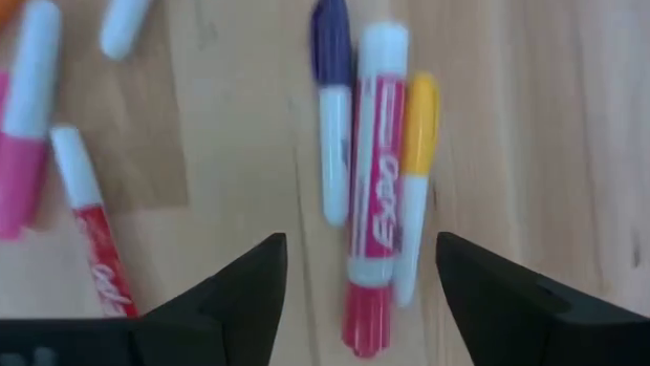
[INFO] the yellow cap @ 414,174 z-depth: 12.5 cm.
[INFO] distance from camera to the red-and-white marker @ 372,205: 12.0 cm.
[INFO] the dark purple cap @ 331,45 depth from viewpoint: 12.5 cm.
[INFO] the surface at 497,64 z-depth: 13.6 cm.
